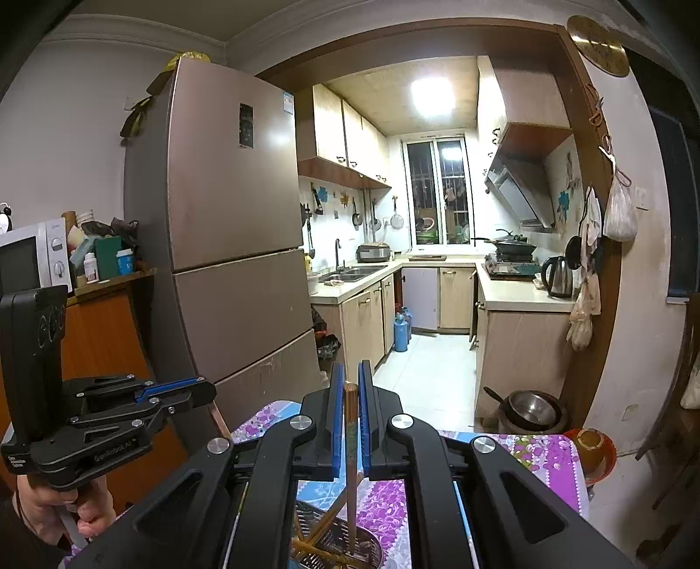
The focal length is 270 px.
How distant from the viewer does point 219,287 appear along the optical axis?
2.377 feet

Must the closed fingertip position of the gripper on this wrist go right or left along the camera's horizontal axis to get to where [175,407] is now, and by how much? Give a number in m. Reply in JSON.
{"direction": "left", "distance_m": 0.114}

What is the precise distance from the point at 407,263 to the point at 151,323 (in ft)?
7.88

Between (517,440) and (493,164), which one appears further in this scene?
(493,164)

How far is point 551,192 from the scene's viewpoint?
132.7 cm

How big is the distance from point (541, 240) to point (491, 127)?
88.3cm

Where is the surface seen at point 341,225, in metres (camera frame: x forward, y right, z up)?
(2.659, -0.072, 0.739)

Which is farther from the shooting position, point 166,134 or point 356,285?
point 356,285

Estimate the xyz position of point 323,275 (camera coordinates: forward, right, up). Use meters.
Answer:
(2.178, -0.203, 0.182)

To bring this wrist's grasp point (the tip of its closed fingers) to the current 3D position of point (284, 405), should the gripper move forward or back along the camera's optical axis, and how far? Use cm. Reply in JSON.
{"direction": "forward", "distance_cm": 54.3}

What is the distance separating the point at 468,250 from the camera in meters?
2.88

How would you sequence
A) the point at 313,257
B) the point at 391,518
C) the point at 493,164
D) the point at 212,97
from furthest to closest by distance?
the point at 313,257 → the point at 493,164 → the point at 212,97 → the point at 391,518

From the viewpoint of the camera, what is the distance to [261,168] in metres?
0.82

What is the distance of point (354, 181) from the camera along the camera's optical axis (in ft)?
8.11

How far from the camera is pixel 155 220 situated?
62.7 cm

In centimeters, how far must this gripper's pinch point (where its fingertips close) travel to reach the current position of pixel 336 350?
146.4

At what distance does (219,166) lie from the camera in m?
0.67

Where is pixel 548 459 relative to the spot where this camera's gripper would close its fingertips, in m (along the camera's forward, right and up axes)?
(0.214, 0.388, -0.278)

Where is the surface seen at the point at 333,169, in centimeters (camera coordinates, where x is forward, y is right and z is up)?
(189.9, -12.1, 98.9)

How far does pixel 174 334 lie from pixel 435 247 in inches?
114.63

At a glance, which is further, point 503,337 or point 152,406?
point 503,337

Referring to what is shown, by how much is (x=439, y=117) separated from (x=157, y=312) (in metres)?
2.87

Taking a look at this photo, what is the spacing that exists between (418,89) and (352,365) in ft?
7.20

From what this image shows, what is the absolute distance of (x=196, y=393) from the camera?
0.16 meters

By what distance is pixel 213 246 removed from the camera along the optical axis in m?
0.69

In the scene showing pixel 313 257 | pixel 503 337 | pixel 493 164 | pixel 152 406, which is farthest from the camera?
pixel 313 257

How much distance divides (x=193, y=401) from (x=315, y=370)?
3.386 feet
